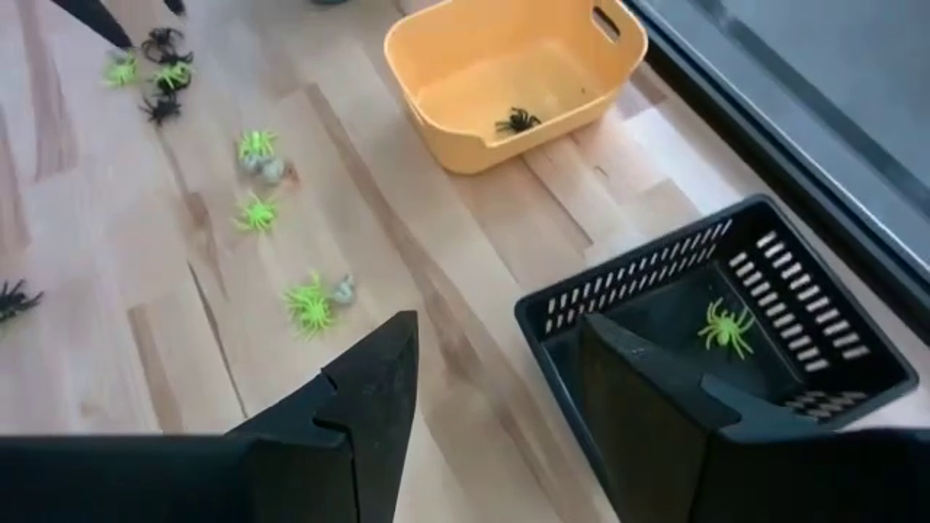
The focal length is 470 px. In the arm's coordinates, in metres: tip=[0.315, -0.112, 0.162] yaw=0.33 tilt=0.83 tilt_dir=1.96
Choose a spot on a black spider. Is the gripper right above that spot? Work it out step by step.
Black spider: pixel (518, 119)
Where the gripper would land: (499, 428)
Error right in the picture ≈ 0.018 m
Error up in the picture ≈ 0.204 m
Picture right, in the arm's axes = (cos(yaw), sin(yaw)) = (cos(0.33), sin(0.33)) = (0.946, 0.324)
Picture up, in the arm's axes = (-sin(yaw), cos(yaw)) = (-0.324, 0.946)
Move = error right × picture right + error up × picture up = 0.018 × (0.946, 0.324) + 0.204 × (-0.324, 0.946) = (-0.049, 0.199) m
Goal = tip + move = (0.315, -0.112) + (-0.049, 0.199) = (0.266, 0.087) m
Distance to move = √((-0.049)² + 0.199²) = 0.205 m
Lined up (within 0.02 m)? 0.205 ≥ 0.02, so no
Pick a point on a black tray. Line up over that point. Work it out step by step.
Black tray: pixel (728, 314)
Where the gripper would land: (499, 428)
Error right in the picture ≈ 0.136 m
Error up in the picture ≈ 0.062 m
Picture right, in the arm's axes = (cos(yaw), sin(yaw)) = (cos(0.33), sin(0.33)) = (0.946, 0.324)
Picture up, in the arm's axes = (-sin(yaw), cos(yaw)) = (-0.324, 0.946)
Move = error right × picture right + error up × picture up = 0.136 × (0.946, 0.324) + 0.062 × (-0.324, 0.946) = (0.109, 0.103) m
Goal = tip + move = (0.315, -0.112) + (0.109, 0.103) = (0.424, -0.009) m
Distance to move = √(0.109² + 0.103²) = 0.150 m
Lined up already (within 0.02 m)? 0.150 ≥ 0.02, so no
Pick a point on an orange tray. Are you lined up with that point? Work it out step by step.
Orange tray: pixel (507, 73)
Where the gripper would land: (499, 428)
Error right in the picture ≈ 0.013 m
Error up in the picture ≈ 0.251 m
Picture right, in the arm's axes = (cos(yaw), sin(yaw)) = (cos(0.33), sin(0.33)) = (0.946, 0.324)
Picture up, in the arm's axes = (-sin(yaw), cos(yaw)) = (-0.324, 0.946)
Move = error right × picture right + error up × picture up = 0.013 × (0.946, 0.324) + 0.251 × (-0.324, 0.946) = (-0.069, 0.242) m
Goal = tip + move = (0.315, -0.112) + (-0.069, 0.242) = (0.246, 0.130) m
Distance to move = √((-0.069)² + 0.242²) = 0.252 m
Lined up (within 0.02 m)? 0.252 ≥ 0.02, so no
